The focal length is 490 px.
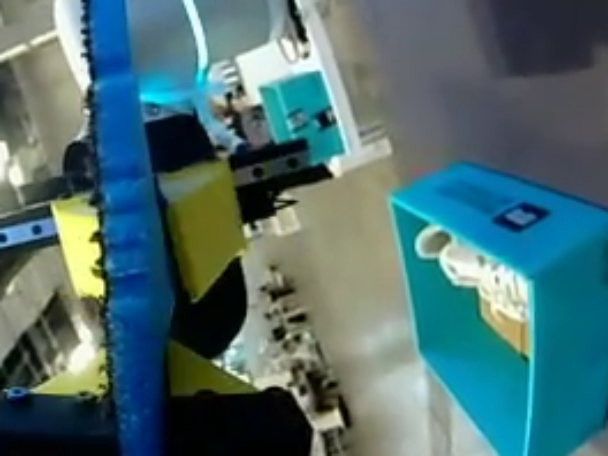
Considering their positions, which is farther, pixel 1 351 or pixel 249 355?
pixel 249 355

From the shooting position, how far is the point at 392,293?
4411 mm

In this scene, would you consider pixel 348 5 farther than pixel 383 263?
No

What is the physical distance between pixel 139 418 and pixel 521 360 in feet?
2.54

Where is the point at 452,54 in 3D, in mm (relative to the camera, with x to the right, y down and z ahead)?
(224, -231, 645)

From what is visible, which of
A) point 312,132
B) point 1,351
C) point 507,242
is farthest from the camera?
point 1,351

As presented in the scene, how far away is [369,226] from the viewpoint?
177.06 inches

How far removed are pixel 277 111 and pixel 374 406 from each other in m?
5.76

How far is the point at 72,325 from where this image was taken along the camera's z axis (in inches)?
326.53

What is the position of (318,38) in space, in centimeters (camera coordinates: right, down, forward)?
(6.6, -56.5, 140.8)

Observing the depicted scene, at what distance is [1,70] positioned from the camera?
21.010 feet

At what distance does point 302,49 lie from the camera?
153.6 centimetres

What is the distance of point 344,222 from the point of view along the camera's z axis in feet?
17.26

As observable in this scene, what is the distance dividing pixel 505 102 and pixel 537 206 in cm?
13.9

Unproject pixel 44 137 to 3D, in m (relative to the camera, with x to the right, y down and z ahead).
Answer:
(-4.162, -1.441, 6.985)

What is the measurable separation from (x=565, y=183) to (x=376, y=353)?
530.2cm

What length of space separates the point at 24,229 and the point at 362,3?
0.83m

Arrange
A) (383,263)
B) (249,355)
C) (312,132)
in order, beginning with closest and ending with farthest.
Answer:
(312,132) < (383,263) < (249,355)

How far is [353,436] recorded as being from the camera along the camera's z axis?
837.3 centimetres

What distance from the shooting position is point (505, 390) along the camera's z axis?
669 mm

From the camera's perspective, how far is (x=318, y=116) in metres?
1.56

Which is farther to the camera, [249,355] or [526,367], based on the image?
[249,355]

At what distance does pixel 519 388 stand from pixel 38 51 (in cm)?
779.0
